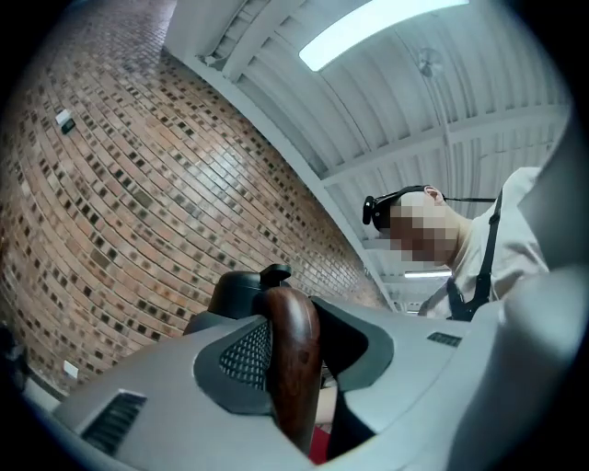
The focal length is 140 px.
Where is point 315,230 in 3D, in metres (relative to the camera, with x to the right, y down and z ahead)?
(0.252, 0.000, 1.368)

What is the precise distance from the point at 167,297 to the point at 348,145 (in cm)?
195.4

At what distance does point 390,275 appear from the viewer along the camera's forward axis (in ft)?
10.428

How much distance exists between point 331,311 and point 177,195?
2.824 ft

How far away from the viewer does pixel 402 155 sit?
0.945 m

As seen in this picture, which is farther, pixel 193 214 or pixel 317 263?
pixel 317 263

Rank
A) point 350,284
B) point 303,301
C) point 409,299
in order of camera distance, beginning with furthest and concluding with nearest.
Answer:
point 409,299, point 350,284, point 303,301

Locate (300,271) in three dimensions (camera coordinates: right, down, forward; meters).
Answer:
(0.090, 0.355, 1.153)

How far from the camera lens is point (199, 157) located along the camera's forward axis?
0.707 metres

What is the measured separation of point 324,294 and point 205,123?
5.938 ft

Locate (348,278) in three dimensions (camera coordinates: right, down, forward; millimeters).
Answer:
(793, 652, 1745)

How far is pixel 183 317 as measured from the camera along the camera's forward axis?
1.781ft

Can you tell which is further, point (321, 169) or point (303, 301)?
point (321, 169)

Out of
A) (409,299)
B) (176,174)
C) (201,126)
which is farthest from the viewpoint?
(409,299)

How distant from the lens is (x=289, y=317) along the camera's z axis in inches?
3.70

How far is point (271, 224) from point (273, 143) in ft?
2.467

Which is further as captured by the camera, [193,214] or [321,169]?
[321,169]

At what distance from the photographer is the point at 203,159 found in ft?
2.386

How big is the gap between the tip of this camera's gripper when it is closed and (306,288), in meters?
1.166

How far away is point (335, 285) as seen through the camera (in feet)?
4.936

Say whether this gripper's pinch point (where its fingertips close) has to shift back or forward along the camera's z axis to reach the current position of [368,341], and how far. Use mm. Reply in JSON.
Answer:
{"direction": "back", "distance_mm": 59}

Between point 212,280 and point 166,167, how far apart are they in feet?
2.233

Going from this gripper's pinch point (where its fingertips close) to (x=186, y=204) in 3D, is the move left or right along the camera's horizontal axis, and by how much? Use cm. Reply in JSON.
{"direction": "left", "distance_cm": 56.9}

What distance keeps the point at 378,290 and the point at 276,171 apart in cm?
336.7

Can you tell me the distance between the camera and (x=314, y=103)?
1.084 m

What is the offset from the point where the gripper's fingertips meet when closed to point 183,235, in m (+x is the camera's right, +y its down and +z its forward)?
(-0.562, -0.029, 0.511)

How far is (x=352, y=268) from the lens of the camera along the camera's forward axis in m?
1.876
